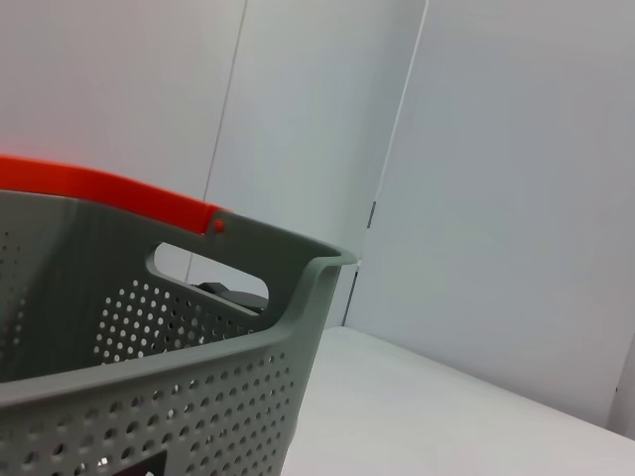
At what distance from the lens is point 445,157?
0.894 meters

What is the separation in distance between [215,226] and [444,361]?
56.0cm

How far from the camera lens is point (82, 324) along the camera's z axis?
1.541 feet

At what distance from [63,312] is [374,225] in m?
0.562

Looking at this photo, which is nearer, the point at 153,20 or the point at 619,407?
the point at 153,20

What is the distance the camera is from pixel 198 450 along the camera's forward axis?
0.267m

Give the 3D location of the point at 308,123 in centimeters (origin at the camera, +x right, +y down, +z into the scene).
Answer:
(-0.3, -14.4, 73.3)

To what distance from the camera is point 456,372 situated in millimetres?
846

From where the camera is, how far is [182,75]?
1.778 ft

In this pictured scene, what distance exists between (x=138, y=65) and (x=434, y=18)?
21.78 inches

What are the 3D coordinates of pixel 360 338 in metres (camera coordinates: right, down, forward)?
(0.074, 0.144, 0.898)

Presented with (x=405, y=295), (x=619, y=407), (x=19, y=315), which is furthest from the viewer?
(x=405, y=295)

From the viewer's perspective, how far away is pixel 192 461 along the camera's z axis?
26.5cm

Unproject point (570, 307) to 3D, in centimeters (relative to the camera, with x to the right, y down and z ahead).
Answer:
(34.8, 8.8, 81.9)

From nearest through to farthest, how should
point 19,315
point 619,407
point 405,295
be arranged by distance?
1. point 19,315
2. point 619,407
3. point 405,295

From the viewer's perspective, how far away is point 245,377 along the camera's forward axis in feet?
0.935

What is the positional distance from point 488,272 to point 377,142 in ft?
0.819

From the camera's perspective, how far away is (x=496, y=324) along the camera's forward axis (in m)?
0.859

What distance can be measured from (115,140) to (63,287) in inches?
4.96

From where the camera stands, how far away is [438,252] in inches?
35.30

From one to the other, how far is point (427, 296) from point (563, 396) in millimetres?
224

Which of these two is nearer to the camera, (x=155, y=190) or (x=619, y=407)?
(x=155, y=190)

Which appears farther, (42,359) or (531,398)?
(531,398)
